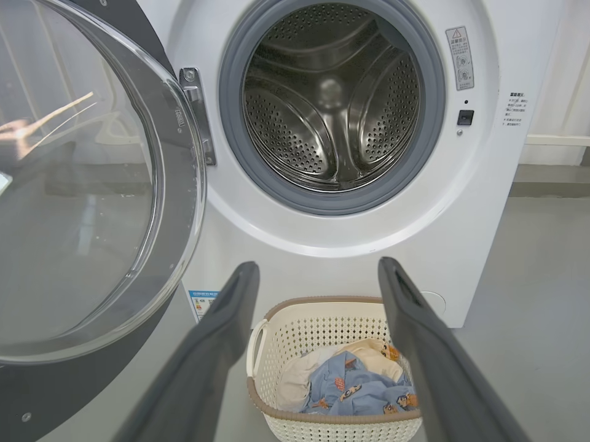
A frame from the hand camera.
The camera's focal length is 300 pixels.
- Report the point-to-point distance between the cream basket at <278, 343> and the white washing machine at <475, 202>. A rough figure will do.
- 42 cm.
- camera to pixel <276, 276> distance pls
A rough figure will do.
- 58 cm.
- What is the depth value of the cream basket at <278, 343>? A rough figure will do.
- 56 cm.
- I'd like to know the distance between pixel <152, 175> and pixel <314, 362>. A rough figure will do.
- 41 cm.
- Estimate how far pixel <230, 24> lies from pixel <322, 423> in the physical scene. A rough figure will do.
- 51 cm.
